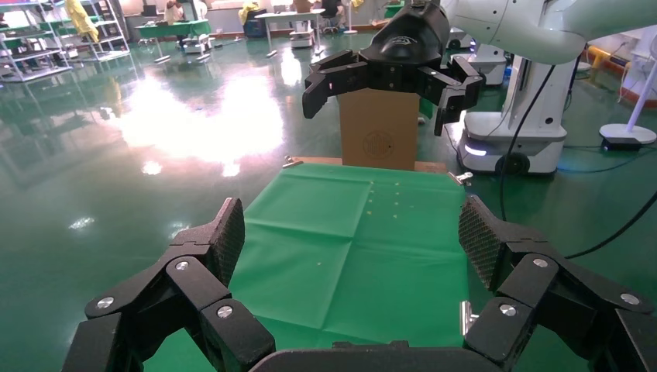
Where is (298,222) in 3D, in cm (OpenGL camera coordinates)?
(-9.2, -9.9, -101.8)

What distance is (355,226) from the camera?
100.1cm

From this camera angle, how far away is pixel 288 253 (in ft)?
2.949

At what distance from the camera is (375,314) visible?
0.729 m

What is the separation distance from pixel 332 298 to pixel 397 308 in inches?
5.76

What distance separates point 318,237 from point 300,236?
0.159 ft

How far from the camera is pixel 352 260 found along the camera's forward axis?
877mm

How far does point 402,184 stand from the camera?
1.193 meters

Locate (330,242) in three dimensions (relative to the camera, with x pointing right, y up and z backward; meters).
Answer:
(0.003, -0.146, -0.934)

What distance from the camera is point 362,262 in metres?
0.869

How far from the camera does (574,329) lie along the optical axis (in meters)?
0.098

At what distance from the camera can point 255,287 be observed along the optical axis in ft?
2.617

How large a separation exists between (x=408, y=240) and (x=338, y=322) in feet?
1.091

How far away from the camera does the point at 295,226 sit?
1.003 meters

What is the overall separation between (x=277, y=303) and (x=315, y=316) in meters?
0.094

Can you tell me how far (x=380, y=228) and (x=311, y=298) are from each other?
1.043 ft

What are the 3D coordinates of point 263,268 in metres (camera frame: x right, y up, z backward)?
(-0.167, -0.198, -0.851)
